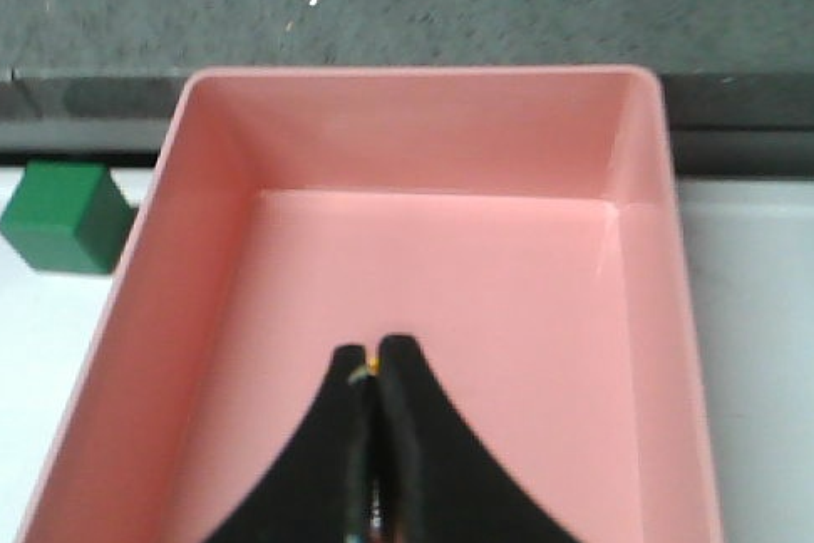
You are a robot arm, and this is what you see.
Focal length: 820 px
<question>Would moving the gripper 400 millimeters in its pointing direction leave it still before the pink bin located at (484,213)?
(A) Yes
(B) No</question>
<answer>B</answer>
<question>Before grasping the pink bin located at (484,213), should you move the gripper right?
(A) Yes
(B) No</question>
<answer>A</answer>
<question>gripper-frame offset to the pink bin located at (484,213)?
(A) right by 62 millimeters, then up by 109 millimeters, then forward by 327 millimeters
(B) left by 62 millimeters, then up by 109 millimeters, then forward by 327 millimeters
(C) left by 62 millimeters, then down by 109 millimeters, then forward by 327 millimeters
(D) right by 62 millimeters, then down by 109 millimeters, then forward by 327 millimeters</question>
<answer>D</answer>
